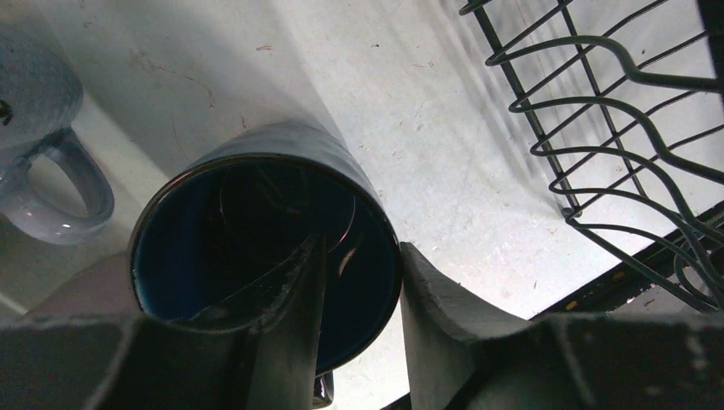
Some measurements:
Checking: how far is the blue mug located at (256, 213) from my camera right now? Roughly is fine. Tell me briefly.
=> 0.19 m.
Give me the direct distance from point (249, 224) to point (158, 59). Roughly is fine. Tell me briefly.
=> 0.09 m or so.
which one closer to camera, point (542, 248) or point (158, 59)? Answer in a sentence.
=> It looks like point (158, 59) is nearer.
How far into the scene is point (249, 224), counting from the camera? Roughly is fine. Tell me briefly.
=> Maybe 0.19 m.
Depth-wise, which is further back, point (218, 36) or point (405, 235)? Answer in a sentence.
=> The farther one is point (405, 235).
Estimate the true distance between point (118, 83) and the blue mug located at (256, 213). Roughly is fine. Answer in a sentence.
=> I get 0.09 m.
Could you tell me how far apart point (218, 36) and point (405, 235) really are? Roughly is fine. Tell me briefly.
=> 0.14 m or so.
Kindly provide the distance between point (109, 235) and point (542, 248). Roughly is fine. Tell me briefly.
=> Just about 0.26 m.
